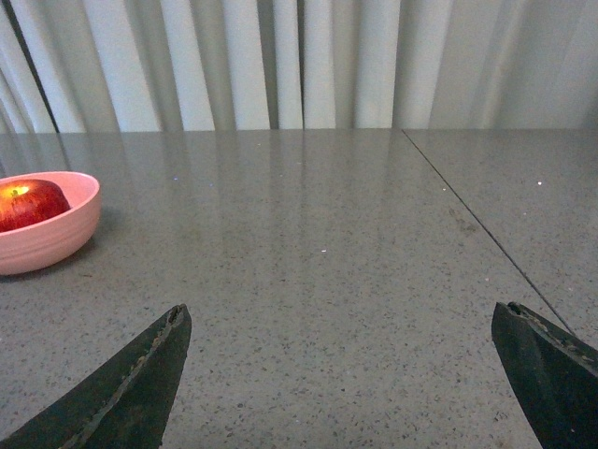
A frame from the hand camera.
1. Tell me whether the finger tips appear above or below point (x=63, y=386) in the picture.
above
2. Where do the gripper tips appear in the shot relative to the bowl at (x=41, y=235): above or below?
below
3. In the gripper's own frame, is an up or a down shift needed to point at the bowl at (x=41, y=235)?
down
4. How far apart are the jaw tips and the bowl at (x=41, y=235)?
about 280 millimeters
